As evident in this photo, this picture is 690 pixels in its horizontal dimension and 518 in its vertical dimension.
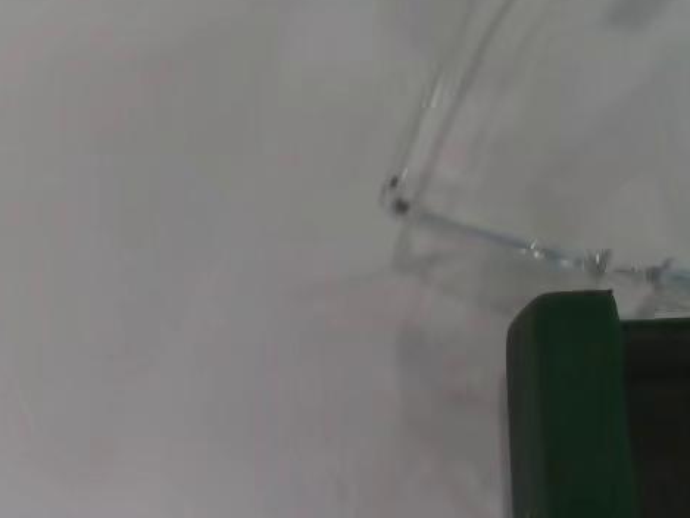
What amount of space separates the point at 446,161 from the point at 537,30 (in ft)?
0.18

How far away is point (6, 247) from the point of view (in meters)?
0.38

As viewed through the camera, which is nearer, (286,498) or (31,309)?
(286,498)

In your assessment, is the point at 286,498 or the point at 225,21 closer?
the point at 286,498

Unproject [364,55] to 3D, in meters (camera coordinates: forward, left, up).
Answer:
(0.329, -0.007, 0.075)

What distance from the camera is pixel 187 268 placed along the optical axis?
34.3 cm

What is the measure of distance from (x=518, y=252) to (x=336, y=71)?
0.10m

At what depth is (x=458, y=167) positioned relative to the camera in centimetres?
30.4

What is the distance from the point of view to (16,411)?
0.36 metres

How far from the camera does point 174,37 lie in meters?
0.37

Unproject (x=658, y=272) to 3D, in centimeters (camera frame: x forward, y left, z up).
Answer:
(26.9, -9.4, -0.4)

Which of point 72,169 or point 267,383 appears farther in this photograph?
point 72,169

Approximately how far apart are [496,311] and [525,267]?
17 millimetres

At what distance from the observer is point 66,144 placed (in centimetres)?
38.1

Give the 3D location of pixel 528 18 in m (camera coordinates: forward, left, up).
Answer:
(0.304, -0.063, 0.083)

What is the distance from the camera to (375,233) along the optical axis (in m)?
0.31

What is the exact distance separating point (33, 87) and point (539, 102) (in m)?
0.23

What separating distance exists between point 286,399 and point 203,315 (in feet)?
0.16

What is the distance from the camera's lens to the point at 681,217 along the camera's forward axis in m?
0.27

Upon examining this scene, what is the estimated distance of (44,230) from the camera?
376mm

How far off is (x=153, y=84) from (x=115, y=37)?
3.3 centimetres
